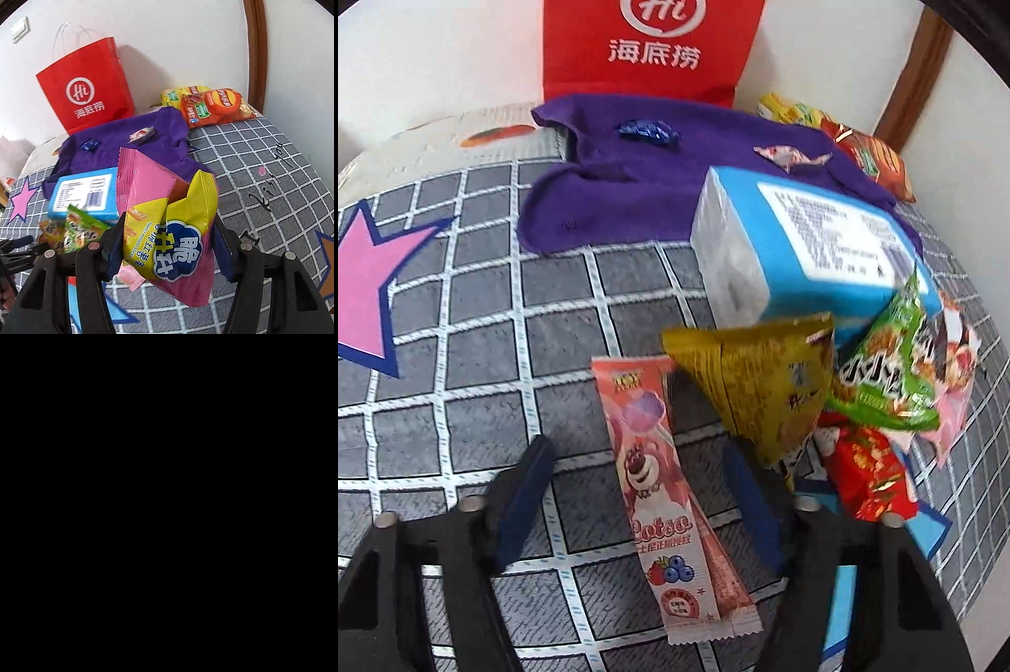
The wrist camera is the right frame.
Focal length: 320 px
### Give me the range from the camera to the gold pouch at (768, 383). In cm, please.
10.6cm

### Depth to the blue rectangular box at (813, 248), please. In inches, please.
5.1in

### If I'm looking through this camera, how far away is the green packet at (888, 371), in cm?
11.9cm

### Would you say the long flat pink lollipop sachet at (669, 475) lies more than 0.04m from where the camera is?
Yes

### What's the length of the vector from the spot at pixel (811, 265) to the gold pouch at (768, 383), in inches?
2.2in

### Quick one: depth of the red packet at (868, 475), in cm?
11.5cm

